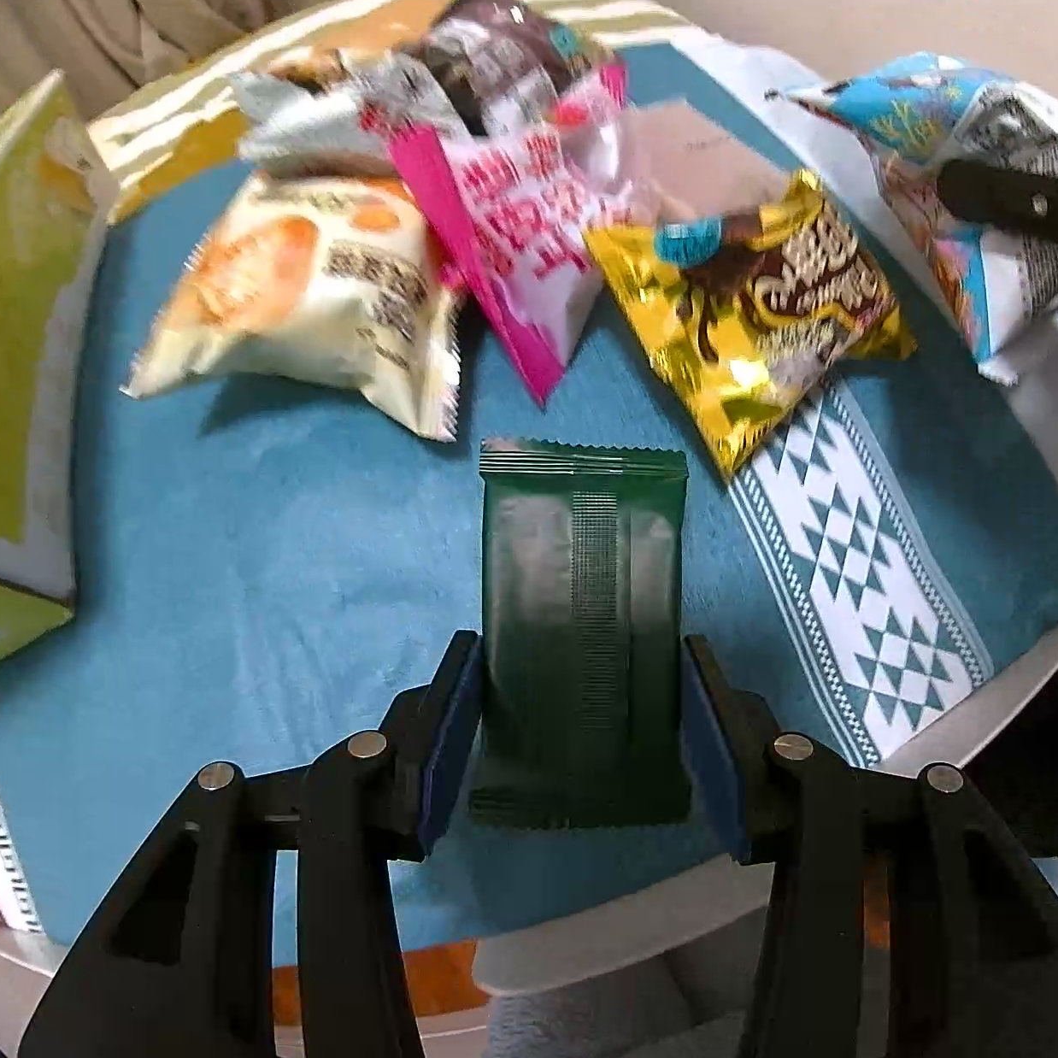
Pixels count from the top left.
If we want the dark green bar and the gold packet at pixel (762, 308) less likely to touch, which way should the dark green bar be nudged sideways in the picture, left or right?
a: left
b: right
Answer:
a: left
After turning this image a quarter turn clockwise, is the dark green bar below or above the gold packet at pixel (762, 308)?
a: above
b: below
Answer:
a: above
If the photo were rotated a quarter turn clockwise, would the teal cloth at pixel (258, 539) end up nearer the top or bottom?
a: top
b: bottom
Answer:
a: top
